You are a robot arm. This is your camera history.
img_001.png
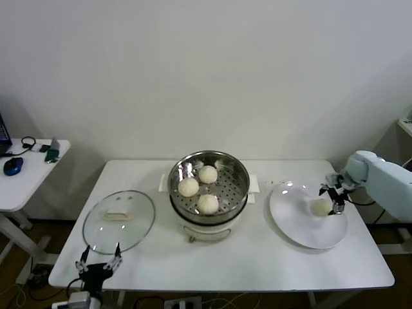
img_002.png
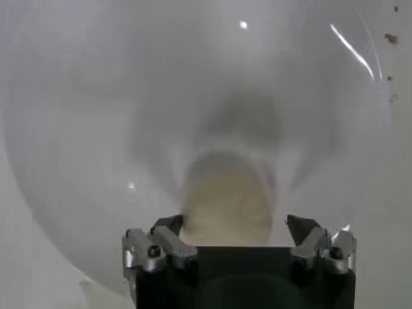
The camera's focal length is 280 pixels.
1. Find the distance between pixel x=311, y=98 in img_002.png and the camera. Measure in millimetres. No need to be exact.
Somewhere near 251 mm.
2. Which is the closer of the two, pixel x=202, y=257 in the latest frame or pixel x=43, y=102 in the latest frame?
Pixel x=202, y=257 in the latest frame is nearer.
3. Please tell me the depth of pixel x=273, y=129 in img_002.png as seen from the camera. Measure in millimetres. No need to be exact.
I'd estimate 249 mm.
